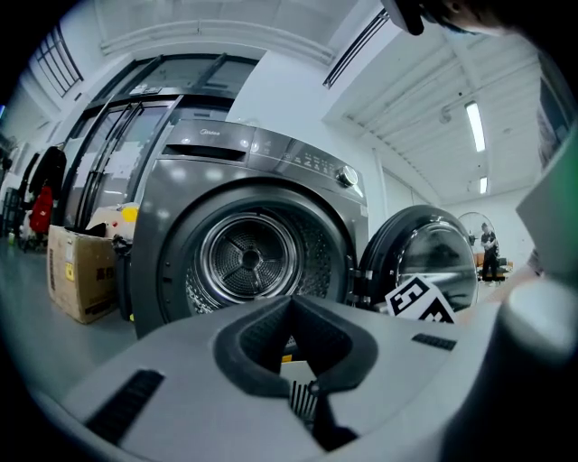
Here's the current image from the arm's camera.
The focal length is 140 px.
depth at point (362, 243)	14.9 in
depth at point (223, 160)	9.6 in
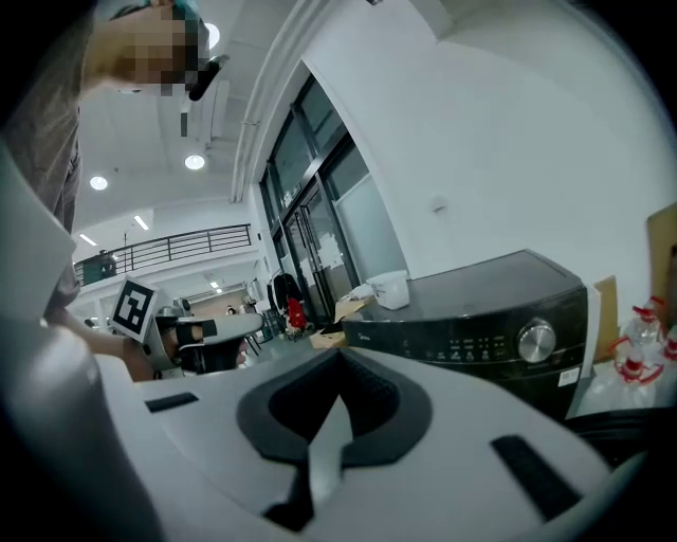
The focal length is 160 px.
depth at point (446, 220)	36.0 in
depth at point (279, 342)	128.3 in
